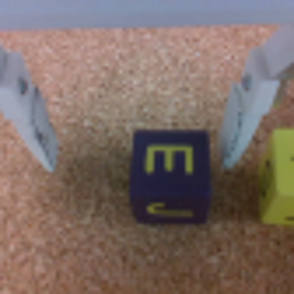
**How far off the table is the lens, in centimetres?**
17.8

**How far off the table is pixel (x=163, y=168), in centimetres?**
3.5

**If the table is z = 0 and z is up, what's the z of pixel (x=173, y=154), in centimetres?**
3.5

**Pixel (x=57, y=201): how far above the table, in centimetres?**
0.0

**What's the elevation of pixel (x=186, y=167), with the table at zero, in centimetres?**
3.5

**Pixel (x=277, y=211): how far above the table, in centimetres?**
1.6

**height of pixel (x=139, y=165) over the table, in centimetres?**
3.5

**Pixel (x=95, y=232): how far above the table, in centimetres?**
0.0

